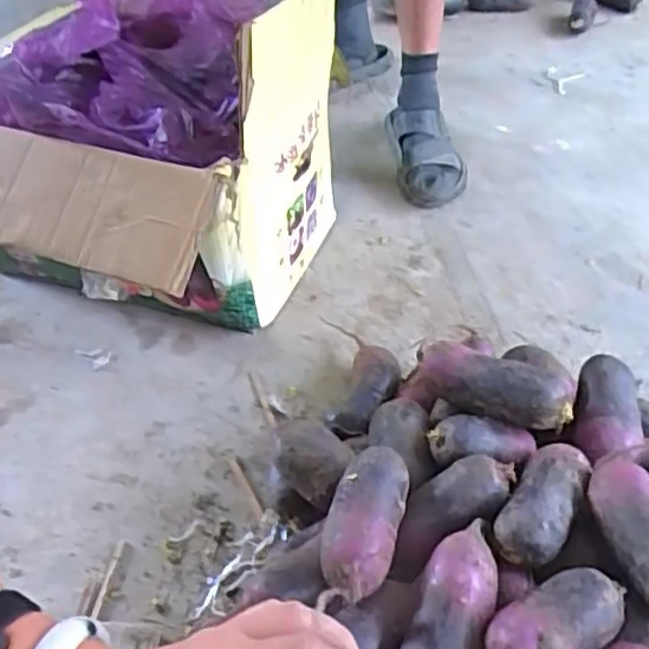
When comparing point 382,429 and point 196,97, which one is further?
point 196,97

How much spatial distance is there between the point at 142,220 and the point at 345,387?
1.015 ft

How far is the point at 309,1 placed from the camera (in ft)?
2.82

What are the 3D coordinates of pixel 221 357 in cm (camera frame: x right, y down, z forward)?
(-13.8, 4.4, 98.5)

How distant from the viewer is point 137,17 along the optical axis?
3.457 ft

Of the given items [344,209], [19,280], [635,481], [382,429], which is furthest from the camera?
[344,209]

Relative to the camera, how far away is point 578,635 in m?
0.55

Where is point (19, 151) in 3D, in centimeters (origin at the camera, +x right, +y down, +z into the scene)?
(-35.1, -19.8, 84.5)

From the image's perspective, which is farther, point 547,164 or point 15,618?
point 547,164

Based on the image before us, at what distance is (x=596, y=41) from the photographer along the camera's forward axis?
1.51m

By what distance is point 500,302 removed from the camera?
103.2 cm

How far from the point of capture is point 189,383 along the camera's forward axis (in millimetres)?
952

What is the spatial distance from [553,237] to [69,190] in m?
0.72

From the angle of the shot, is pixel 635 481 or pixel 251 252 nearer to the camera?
pixel 635 481

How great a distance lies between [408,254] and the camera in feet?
3.63

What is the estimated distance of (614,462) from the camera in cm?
64.4

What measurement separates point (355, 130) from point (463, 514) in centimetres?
98.9

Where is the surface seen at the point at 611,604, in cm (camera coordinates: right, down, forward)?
(21.5, 20.9, 55.6)

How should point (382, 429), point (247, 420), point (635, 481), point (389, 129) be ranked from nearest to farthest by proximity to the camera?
point (635, 481) → point (382, 429) → point (247, 420) → point (389, 129)

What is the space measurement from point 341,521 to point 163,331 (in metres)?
0.48

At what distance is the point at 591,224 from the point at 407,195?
0.953 feet

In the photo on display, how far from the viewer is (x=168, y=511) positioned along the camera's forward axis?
0.81 m

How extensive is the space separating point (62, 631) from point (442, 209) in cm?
92.5
